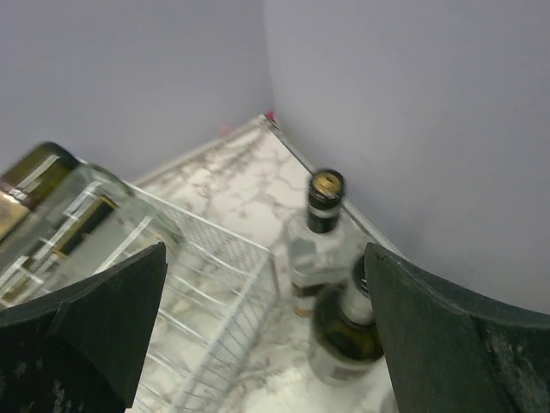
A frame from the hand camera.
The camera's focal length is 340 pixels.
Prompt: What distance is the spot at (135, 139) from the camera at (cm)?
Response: Depth: 57.1 cm.

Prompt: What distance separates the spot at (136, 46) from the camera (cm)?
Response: The depth is 47.0 cm.

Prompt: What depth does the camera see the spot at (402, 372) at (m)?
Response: Maybe 0.105 m.

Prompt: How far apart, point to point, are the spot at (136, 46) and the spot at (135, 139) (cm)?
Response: 15.7 cm

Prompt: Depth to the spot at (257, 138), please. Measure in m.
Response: Approximately 0.666 m.

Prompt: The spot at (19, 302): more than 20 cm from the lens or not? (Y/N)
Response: Y

